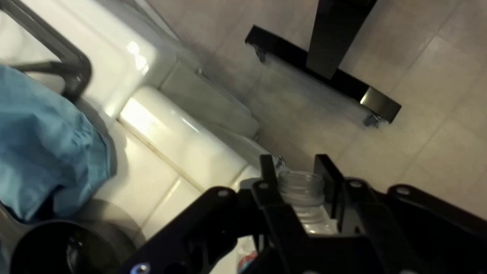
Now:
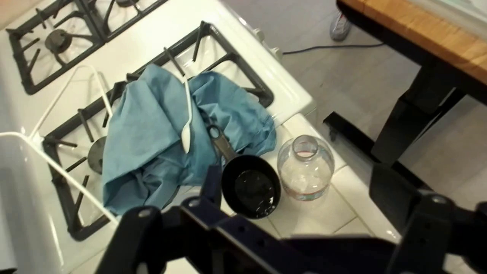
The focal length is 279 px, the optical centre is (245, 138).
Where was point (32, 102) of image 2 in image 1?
out of view
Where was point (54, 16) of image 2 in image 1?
out of view
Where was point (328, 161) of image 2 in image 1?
out of view
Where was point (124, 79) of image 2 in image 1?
out of view
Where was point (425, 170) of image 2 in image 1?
[367, 67]
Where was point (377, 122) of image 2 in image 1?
[307, 23]
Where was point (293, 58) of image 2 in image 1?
out of view
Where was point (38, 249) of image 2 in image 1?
out of view
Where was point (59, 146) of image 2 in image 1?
out of view
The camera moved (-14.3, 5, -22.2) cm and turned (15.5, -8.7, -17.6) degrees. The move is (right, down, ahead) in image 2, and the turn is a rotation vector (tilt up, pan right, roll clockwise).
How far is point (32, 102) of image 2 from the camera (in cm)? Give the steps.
Match in image 1: out of view, so can't triangulate
Depth ≈ 67.4 cm
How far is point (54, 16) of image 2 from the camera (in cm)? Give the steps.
Match in image 1: out of view, so can't triangulate
Depth ≈ 77.3 cm
